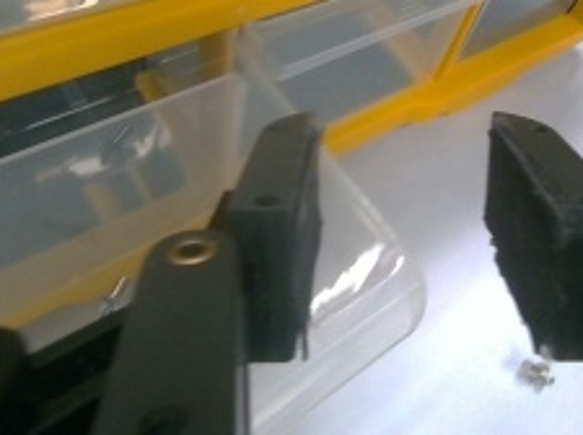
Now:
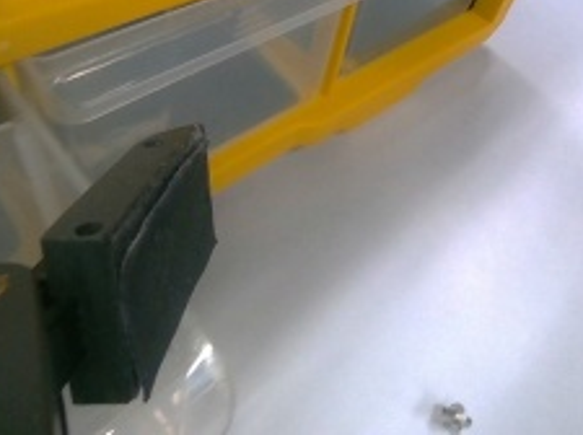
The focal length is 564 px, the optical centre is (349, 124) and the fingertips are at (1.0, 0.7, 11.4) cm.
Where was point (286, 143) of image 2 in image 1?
[400, 119]
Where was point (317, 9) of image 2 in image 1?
[464, 0]
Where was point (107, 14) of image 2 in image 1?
out of view
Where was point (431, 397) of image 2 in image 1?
[518, 354]
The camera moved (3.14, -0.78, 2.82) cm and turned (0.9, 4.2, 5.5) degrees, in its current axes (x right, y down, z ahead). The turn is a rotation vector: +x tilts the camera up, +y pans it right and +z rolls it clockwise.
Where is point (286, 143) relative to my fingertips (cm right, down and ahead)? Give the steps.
Match in image 1: (400, 119)
Lens distortion: small
Corrected for the turn = (400, 119) rotated by (-0.9, -4.2, -5.5) degrees = (358, 125)
Disparity in x = 358 − 286 = 72 px
Pixels from centre = 358 − 349 = 9 px
Depth = (focal length × move right − pixels from centre × move ahead) / disparity = (564 × 3.14 − 9 × 2.82) / 72 = (1770.96 − 25.38) / 72 = 1745.58 / 72 = 24.2 cm
Right of the camera = (x − centre x) × depth / focal length = (286 − 349) × 24.2 / 564 = -2.7 cm
Down from the camera = (y − centre y) × depth / focal length = (143 − 124) × 24.2 / 564 = 0.8 cm
Offset = (right, down, depth) − fingertips = (-2.7, 0.8, 24.2) − (1.0, 0.7, 11.4) = (-3.7, 0.1, 12.8) cm
Is that point where the fingertips would close? no
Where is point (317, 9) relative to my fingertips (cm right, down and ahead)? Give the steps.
Match in image 1: (464, 0)
Lens distortion: small
Corrected for the turn = (464, 0) rotated by (-0.9, -4.2, -5.5) degrees = (409, 2)
Disparity in x = 409 − 317 = 92 px
Pixels from centre = 409 − 349 = 60 px
Depth = (focal length × move right − pixels from centre × move ahead) / disparity = (564 × 3.14 − 60 × 2.82) / 92 = (1770.96 − 169.2) / 92 = 1601.76 / 92 = 17.4 cm
Right of the camera = (x − centre x) × depth / focal length = (317 − 349) × 17.4 / 564 = -1.0 cm
Down from the camera = (y − centre y) × depth / focal length = (9 − 124) × 17.4 / 564 = -3.5 cm
Offset = (right, down, depth) − fingertips = (-1.0, -3.5, 17.4) − (1.0, 0.7, 11.4) = (-2.0, -4.2, 6.0) cm
Is that point where the fingertips would close? no
